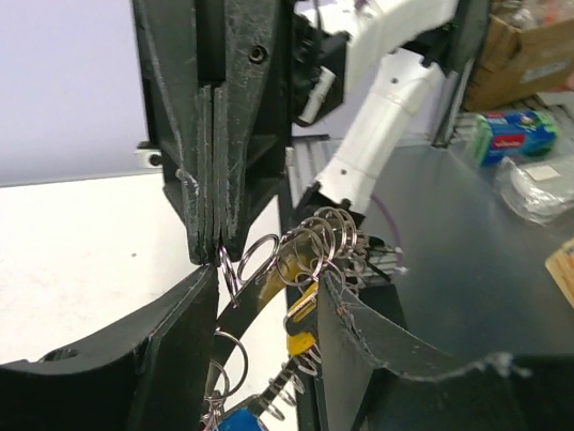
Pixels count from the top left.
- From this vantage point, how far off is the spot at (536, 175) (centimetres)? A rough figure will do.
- 67 centimetres
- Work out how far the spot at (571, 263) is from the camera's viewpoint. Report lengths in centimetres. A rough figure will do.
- 57 centimetres
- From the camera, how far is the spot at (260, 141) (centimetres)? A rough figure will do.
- 19 centimetres
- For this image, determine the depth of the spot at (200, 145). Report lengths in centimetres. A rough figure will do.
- 16 centimetres
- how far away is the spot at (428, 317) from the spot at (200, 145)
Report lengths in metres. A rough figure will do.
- 0.51 metres
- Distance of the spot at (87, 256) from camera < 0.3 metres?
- no
